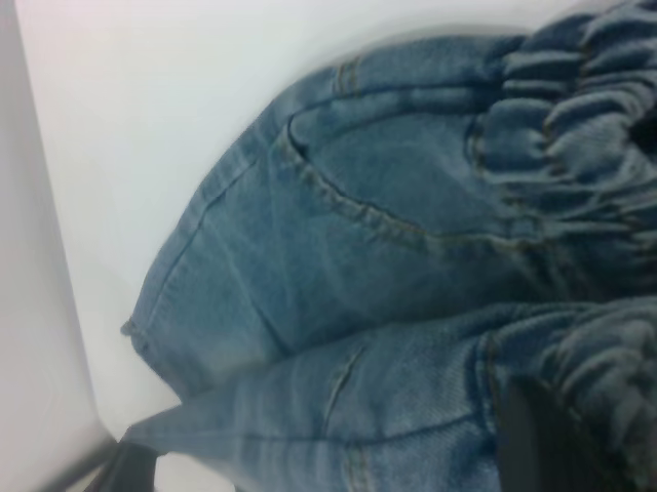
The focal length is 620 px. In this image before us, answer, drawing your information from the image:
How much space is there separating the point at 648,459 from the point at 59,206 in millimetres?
537

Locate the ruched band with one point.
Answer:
(575, 113)

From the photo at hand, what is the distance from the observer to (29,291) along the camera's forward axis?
24.94 inches

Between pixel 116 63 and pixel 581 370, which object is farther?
pixel 116 63

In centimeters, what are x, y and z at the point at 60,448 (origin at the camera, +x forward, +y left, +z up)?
(95.1, 39.6, -29.8)

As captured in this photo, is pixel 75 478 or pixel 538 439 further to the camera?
pixel 75 478

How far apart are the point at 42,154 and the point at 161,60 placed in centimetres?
25.4

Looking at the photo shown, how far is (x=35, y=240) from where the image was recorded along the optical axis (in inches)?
23.08

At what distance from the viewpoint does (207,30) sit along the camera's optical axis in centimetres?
27.0

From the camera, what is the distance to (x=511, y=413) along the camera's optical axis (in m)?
0.108

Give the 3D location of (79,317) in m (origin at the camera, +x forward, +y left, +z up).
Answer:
(0.725, 0.280, -0.076)

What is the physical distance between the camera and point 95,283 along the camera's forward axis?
0.606 meters

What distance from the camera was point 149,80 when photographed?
1.057ft

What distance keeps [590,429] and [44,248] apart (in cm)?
58.3

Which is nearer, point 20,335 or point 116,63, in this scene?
point 116,63

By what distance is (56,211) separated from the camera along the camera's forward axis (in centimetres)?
56.8

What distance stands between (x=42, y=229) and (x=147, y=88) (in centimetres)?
31.0

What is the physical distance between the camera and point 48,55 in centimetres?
40.1
